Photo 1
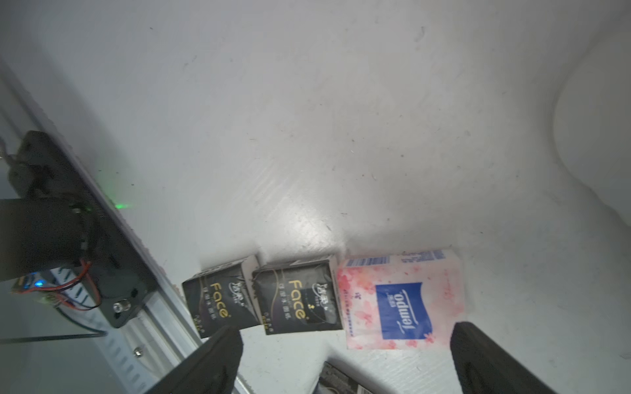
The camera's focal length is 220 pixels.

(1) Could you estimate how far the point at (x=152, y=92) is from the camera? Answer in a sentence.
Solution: The camera is separated from the point at (x=152, y=92) by 18.6 cm.
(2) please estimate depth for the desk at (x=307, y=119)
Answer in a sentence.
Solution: Seen from the camera, the desk at (x=307, y=119) lies at a depth of 15.6 cm.
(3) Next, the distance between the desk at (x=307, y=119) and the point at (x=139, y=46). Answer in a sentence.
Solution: The distance from the desk at (x=307, y=119) to the point at (x=139, y=46) is 16.1 cm.
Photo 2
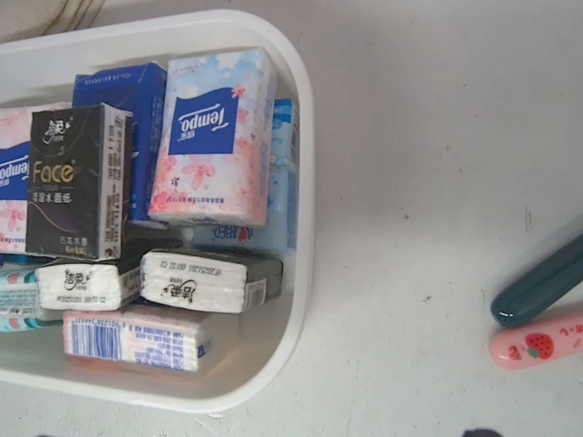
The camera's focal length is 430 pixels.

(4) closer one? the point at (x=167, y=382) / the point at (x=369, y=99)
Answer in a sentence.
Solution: In the depth comparison of the point at (x=167, y=382) and the point at (x=369, y=99), the closer one is the point at (x=167, y=382).
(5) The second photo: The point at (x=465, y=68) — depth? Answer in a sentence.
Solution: The picture puts the point at (x=465, y=68) at a depth of 23.6 cm.
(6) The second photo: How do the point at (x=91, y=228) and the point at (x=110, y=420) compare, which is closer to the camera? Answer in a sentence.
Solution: Of the point at (x=91, y=228) and the point at (x=110, y=420), the lower depth value goes to the point at (x=91, y=228).
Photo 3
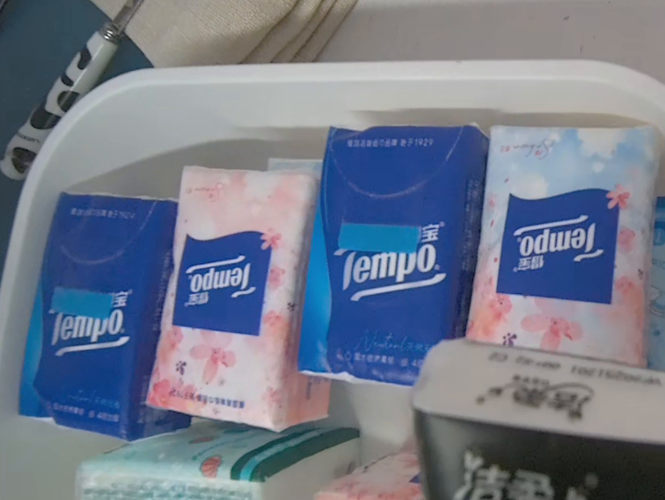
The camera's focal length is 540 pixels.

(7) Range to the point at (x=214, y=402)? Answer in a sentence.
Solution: The picture puts the point at (x=214, y=402) at a depth of 19.8 cm.
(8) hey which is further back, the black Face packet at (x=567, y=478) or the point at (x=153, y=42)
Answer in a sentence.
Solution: Ranking the black Face packet at (x=567, y=478) and the point at (x=153, y=42) by depth, the farther comes out as the point at (x=153, y=42).
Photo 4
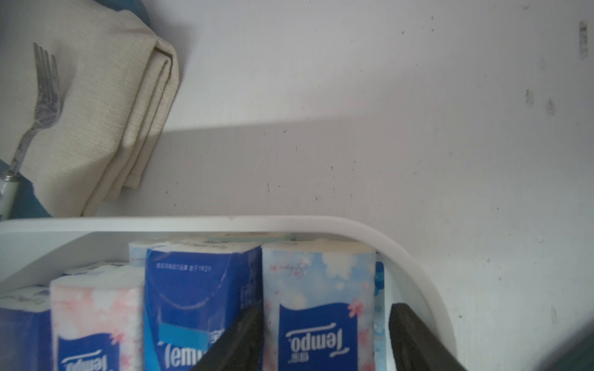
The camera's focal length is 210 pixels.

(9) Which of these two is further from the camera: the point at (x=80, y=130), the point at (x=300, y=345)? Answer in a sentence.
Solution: Of the point at (x=80, y=130) and the point at (x=300, y=345), the more distant from the viewpoint is the point at (x=80, y=130).
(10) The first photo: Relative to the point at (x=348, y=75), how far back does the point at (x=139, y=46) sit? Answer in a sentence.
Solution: From the viewpoint, the point at (x=139, y=46) is farther than the point at (x=348, y=75) by approximately 3.8 cm.
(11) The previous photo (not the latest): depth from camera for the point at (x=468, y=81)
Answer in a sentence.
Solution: The depth of the point at (x=468, y=81) is 15.7 cm.
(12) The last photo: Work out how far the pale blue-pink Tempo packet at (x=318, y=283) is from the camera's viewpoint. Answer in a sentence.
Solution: The range from the camera to the pale blue-pink Tempo packet at (x=318, y=283) is 7.1 cm.
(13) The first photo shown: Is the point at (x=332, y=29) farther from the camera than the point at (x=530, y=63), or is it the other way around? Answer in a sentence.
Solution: Between the point at (x=332, y=29) and the point at (x=530, y=63), the greater distance from the camera belongs to the point at (x=332, y=29).
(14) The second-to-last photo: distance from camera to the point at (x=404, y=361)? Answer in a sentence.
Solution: The camera is separated from the point at (x=404, y=361) by 16.4 cm.
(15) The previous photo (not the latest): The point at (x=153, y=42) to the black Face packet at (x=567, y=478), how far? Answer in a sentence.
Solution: The distance from the point at (x=153, y=42) to the black Face packet at (x=567, y=478) is 27.9 cm.
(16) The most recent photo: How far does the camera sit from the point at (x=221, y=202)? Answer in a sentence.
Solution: The point at (x=221, y=202) sits 15.7 cm from the camera.
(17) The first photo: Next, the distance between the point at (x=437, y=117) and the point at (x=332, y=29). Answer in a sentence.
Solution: The point at (x=332, y=29) lies at a distance from the point at (x=437, y=117) of about 8.7 cm.
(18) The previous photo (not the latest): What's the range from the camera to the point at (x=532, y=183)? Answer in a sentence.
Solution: The distance from the camera to the point at (x=532, y=183) comes out to 15.0 cm.
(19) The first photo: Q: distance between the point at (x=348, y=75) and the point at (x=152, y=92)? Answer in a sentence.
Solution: Taking depth into account, the point at (x=348, y=75) and the point at (x=152, y=92) are 16.7 cm apart.
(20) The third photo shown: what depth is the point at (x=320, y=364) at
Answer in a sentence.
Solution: Measured from the camera, the point at (x=320, y=364) is 18.3 cm away.
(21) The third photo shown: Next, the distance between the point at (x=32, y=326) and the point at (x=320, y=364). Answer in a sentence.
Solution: A straight line from the point at (x=32, y=326) to the point at (x=320, y=364) would be 11.4 cm long.
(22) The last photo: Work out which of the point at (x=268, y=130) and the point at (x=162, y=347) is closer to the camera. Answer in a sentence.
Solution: Between the point at (x=268, y=130) and the point at (x=162, y=347), the one more in the foreground is the point at (x=162, y=347).
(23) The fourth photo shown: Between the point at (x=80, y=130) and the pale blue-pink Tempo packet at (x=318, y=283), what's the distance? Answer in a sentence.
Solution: The 3D distance between the point at (x=80, y=130) and the pale blue-pink Tempo packet at (x=318, y=283) comes to 18.1 cm.
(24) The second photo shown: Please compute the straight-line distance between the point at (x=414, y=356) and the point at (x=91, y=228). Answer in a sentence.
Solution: As the crow flies, the point at (x=414, y=356) to the point at (x=91, y=228) is 16.5 cm.
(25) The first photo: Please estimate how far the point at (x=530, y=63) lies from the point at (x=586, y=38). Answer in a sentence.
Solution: The actual distance between the point at (x=530, y=63) and the point at (x=586, y=38) is close to 2.5 cm.
